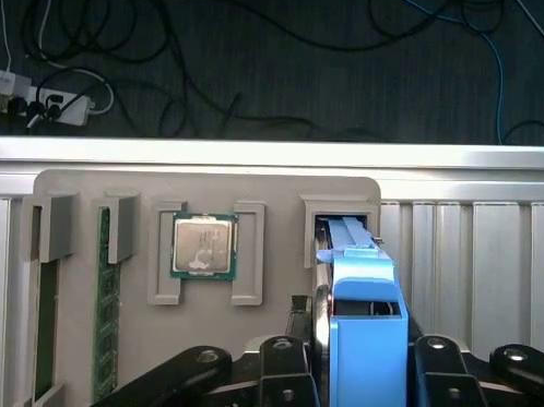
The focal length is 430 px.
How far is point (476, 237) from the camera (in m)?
0.278
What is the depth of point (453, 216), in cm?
27.8
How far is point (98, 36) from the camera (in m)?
1.061
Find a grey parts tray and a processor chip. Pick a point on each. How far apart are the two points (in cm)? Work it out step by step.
Grey parts tray: pixel (168, 314), depth: about 25.5 cm
Processor chip: pixel (202, 237), depth: about 24.8 cm
Difference across the image: about 5.3 cm
Depth difference = 25.5 - 24.8 = 0.7 cm
Distance = sqrt(difference across the image^2 + depth difference^2) = sqrt(5.3^2 + 0.7^2) = 5.3 cm
